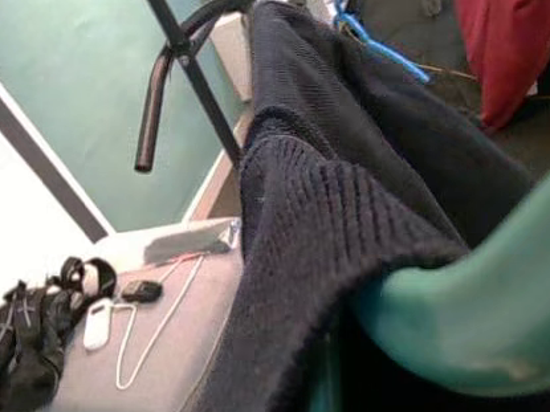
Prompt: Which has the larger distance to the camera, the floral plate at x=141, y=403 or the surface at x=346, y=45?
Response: not found

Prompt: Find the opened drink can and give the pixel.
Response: no opened drink can visible

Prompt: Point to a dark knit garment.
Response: x=335, y=247

